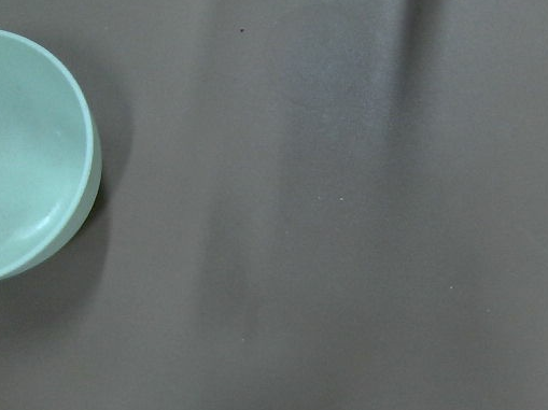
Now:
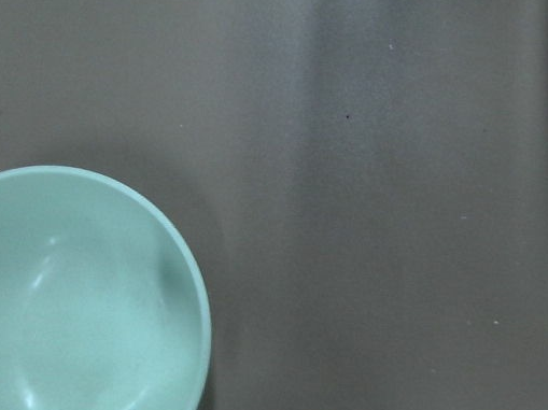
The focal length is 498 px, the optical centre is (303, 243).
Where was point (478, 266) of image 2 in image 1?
[332, 155]
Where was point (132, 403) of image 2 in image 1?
[40, 236]
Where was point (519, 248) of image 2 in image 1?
[366, 143]
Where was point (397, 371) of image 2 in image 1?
[258, 231]
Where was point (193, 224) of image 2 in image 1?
[107, 104]
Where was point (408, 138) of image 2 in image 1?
[288, 51]
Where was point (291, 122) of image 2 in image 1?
[196, 31]
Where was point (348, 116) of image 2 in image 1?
[242, 31]
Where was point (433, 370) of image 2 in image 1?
[287, 232]
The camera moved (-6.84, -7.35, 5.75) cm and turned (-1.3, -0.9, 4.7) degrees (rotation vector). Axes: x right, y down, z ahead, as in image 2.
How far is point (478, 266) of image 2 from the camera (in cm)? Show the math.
Match in image 1: (332, 155)
Lens distortion: small
With the camera's turn undone = (332, 155) rotated by (1.3, 0.9, -4.7) degrees = (332, 141)
Parallax in x = 332 - 478 = -146 px
Pixels from centre = 332 - 303 = 29 px
Depth = (focal length · move right - pixels from centre · move ahead) / parallax = (498 · (-6.84) - 29 · 5.75) / (-146) = (-3406.32 - 166.75) / (-146) = -3573.07 / (-146) = 24.5 cm
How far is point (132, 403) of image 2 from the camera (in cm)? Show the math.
Match in image 1: (40, 236)
Lens distortion: small
With the camera's turn undone = (40, 236) rotated by (1.3, 0.9, -4.7) degrees = (50, 246)
Parallax in y = 246 - 403 = -157 px
Pixels from centre = 246 - 243 = 3 px
Depth = (focal length · move down - pixels from centre · move ahead) / parallax = (498 · (-7.35) - 3 · 5.75) / (-157) = (-3660.3 - 17.25) / (-157) = -3677.55 / (-157) = 23.4 cm
